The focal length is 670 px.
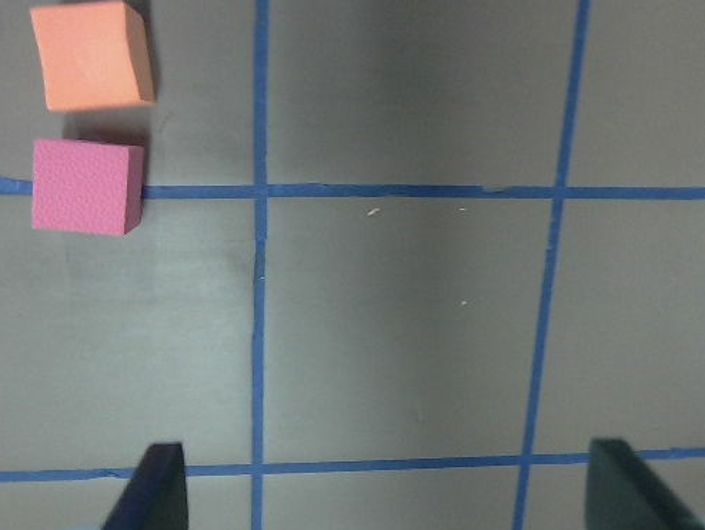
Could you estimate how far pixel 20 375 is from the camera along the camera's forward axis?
1.719 ft

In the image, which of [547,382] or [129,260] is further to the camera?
[547,382]

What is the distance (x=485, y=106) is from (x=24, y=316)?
1.291 ft

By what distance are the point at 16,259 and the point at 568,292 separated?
0.444 metres

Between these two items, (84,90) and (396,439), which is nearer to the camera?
(84,90)

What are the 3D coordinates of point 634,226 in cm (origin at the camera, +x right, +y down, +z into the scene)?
(23.4, -3.2, 56.1)

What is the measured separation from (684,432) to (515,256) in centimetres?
24.2

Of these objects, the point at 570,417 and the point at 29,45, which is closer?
the point at 29,45

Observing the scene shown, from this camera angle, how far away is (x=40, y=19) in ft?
1.363

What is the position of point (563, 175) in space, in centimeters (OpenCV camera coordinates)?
(16.9, -7.2, 54.3)

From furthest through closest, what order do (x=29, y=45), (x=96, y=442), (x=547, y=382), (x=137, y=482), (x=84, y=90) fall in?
(x=547, y=382) → (x=96, y=442) → (x=29, y=45) → (x=84, y=90) → (x=137, y=482)

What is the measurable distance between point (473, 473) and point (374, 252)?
0.225 m

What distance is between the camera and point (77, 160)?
437 millimetres

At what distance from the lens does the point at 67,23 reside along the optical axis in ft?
1.369

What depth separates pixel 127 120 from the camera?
0.492 meters

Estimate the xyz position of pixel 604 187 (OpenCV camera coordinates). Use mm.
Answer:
(205, -63, 550)

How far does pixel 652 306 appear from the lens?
22.88 inches

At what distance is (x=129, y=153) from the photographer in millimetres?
446

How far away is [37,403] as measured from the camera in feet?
1.743

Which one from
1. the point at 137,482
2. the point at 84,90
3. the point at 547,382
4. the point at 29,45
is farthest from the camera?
the point at 547,382

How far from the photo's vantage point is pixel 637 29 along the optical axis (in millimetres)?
523

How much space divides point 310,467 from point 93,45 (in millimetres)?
372

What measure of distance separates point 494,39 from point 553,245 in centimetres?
17.1
